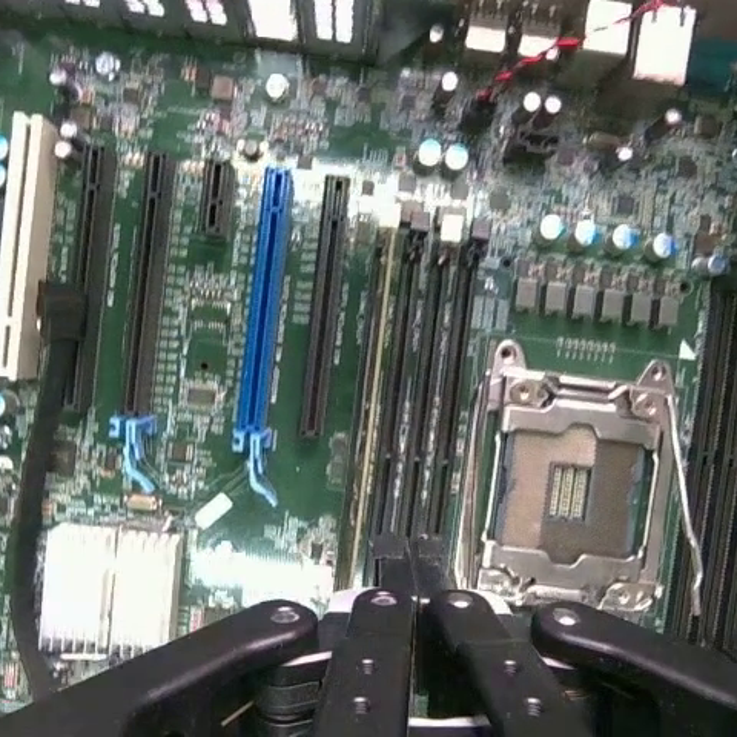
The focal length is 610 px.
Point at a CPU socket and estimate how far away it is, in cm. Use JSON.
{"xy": [571, 490], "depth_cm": 22.1}
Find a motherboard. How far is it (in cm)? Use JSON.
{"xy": [208, 447], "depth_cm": 21.6}
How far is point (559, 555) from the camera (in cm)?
22.0
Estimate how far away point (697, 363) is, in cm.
22.3
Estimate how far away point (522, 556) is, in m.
0.218
